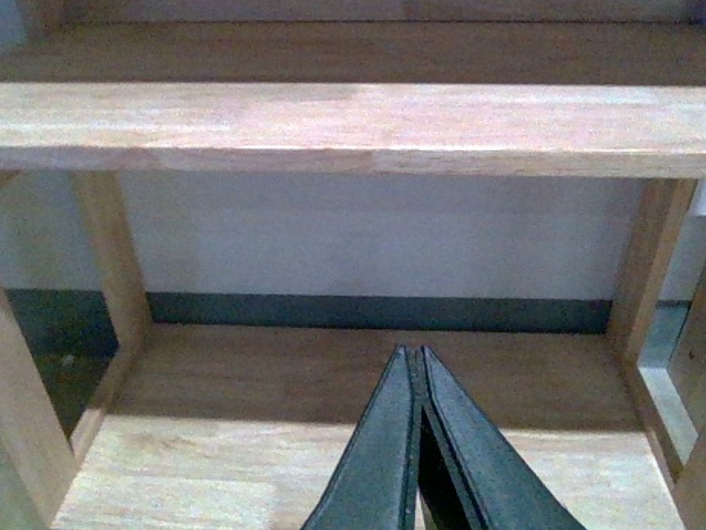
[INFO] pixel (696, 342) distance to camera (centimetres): 79.9
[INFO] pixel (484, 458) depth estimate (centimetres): 7.5
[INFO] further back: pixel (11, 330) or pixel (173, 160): pixel (11, 330)
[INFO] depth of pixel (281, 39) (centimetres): 53.9
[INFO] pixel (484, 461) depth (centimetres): 7.5
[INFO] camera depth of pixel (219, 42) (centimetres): 53.4
